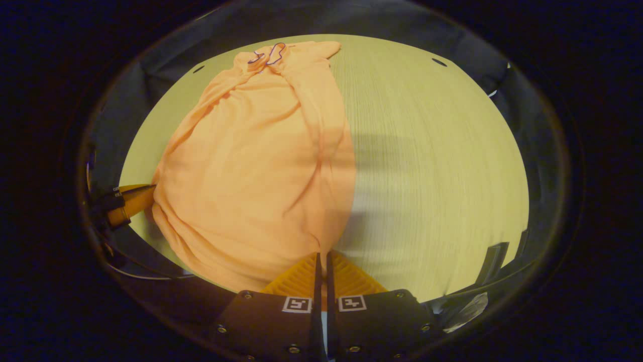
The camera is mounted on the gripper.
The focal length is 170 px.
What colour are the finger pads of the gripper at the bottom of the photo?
They are yellow-orange.

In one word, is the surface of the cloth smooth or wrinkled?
Wrinkled

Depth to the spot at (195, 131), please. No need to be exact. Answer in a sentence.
Relative to the camera, the spot at (195, 131) sits at a depth of 17 cm.

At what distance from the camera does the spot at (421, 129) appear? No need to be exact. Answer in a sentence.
The spot at (421, 129) appears at a camera distance of 16 cm.

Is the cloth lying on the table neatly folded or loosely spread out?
It is loosely spread out with wrinkles.

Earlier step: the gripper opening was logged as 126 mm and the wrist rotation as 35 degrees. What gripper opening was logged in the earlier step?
The gripper opening was logged as 126 mm.

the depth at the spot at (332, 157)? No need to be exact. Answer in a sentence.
From the viewpoint of this photo, the spot at (332, 157) is 15 cm away.

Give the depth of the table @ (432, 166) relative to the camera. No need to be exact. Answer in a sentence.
As far as I can tell, the table @ (432, 166) is 14 cm from the camera.

